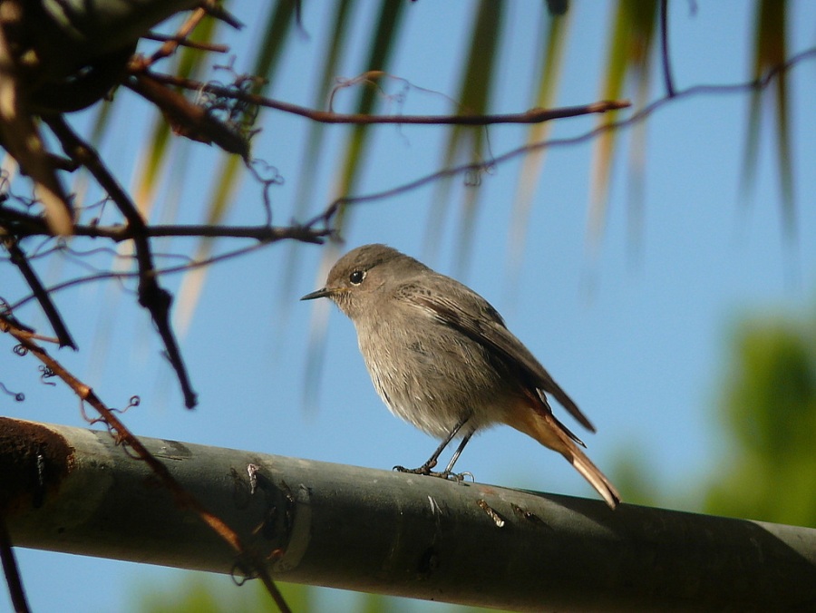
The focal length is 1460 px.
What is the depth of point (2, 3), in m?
0.252
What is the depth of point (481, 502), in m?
0.323
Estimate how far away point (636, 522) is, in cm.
33.5
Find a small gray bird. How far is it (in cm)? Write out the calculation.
Pixel: (448, 359)
Endpoints: (336, 264), (619, 501)
Size in the image = √((619 − 336)² + (501 − 264)²) = 369 px
Actual size ≈ 13.0 cm
Distance = focal length × actual size ÷ size in the image = 1460 × 13.0 ÷ 369 = 51.4 cm
